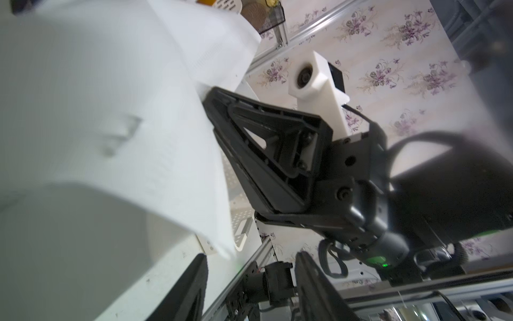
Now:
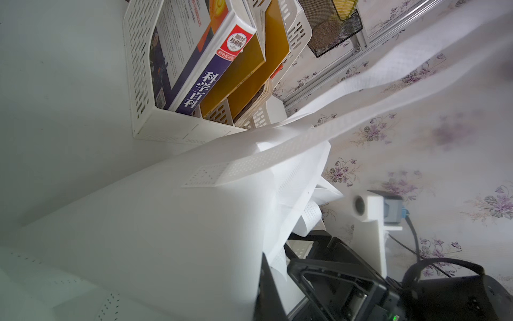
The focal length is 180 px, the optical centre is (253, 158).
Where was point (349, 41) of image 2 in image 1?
[274, 34]
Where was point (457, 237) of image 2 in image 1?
hidden
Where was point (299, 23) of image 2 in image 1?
out of view
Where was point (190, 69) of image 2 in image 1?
out of view
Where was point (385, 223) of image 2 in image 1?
moved
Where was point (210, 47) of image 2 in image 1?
out of view
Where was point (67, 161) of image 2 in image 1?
out of view
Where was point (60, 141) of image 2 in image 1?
out of view
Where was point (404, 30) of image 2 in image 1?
[314, 35]
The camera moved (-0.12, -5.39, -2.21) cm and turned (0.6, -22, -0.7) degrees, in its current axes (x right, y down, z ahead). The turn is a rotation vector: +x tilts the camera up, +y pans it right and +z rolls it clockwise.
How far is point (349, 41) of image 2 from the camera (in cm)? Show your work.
In image 1: (274, 34)
Lens distortion: small, but non-square pixels can throw off triangulation
Depth by eye ~ 72.8 cm
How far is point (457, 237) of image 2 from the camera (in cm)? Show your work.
In image 1: hidden, so can't triangulate
Depth by eye ~ 58.8 cm
